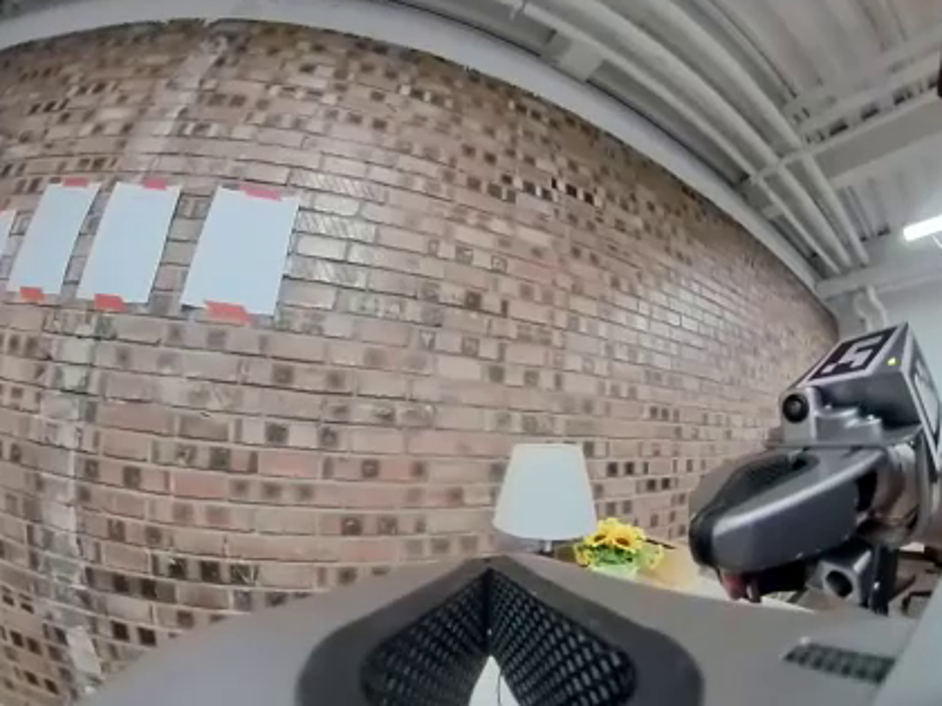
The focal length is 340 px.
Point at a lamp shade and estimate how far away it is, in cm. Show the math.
Position in the image: (548, 503)
Opposite edges: (545, 444), (545, 539)
Size in pixels = 539 − 444 = 95 px
Actual size ≈ 17.4 cm
Distance from the camera = focal length × actual size / size in pixels = 340 × 17.4 / 95 = 62.3 cm
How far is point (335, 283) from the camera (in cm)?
70.2
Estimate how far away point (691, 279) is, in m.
1.208
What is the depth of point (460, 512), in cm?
76.4
